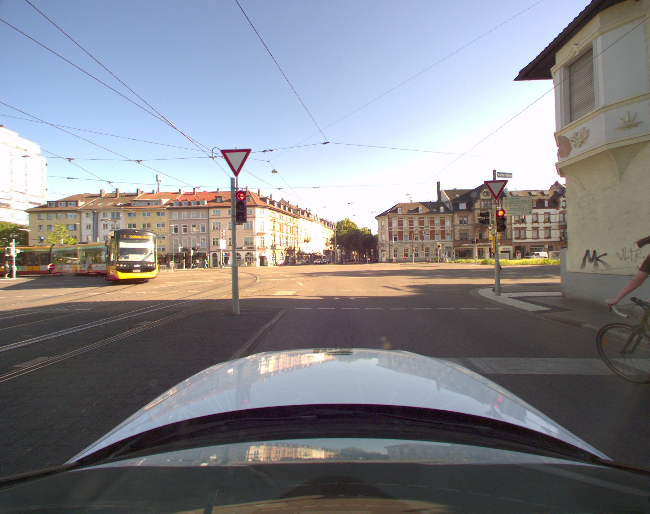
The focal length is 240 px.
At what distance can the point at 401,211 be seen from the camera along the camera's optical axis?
2272 inches

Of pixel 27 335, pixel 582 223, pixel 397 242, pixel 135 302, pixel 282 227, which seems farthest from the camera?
pixel 282 227

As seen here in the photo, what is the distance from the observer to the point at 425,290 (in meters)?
10.4

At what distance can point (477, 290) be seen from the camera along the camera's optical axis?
10302 mm

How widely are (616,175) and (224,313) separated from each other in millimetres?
10591

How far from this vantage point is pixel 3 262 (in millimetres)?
27404

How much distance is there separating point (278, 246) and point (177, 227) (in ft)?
79.0

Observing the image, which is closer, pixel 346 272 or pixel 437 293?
pixel 437 293

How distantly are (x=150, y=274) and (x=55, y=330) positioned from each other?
38.3 ft

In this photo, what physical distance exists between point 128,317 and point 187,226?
198 ft

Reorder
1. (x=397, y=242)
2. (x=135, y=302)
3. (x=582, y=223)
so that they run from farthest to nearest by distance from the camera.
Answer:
(x=397, y=242), (x=135, y=302), (x=582, y=223)

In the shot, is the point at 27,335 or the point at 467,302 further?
the point at 467,302

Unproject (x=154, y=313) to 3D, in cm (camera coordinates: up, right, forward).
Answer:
(-153, -466, 646)

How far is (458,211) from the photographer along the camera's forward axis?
57006 mm

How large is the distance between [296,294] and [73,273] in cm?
3025

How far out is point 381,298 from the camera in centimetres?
862

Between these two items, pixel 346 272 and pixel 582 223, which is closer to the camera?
pixel 582 223

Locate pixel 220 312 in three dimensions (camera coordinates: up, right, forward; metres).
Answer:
(-1.48, -2.86, 6.39)

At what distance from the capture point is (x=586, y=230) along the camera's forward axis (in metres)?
6.97

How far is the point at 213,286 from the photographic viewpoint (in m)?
12.6

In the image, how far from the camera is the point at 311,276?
18.3 metres

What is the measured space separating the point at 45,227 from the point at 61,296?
7562 centimetres

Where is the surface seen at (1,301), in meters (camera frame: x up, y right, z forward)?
(-1.79, -12.90, 9.57)
